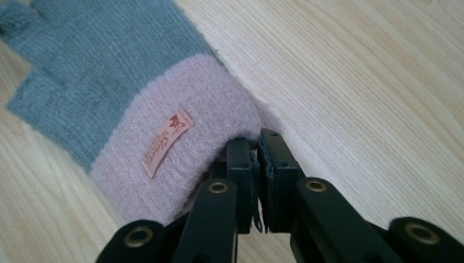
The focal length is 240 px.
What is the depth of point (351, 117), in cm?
16.4
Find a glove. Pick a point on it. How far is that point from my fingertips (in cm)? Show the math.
Where the fingertips would meet: pixel (250, 145), depth ≈ 11.2 cm
Glove: pixel (128, 68), depth ≈ 13.3 cm
Forward = object depth - fingertip depth = 13.3 - 11.2 = 2.1 cm
Right of the fingertips ≈ -6.6 cm
Down from the fingertips ≈ -4.2 cm
Distance = sqrt(forward^2 + right^2 + down^2) = sqrt(2.1^2 + (-6.6)^2 + (-4.2)^2) = 8.1 cm
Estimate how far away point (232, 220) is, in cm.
5.5
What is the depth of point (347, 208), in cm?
6.0
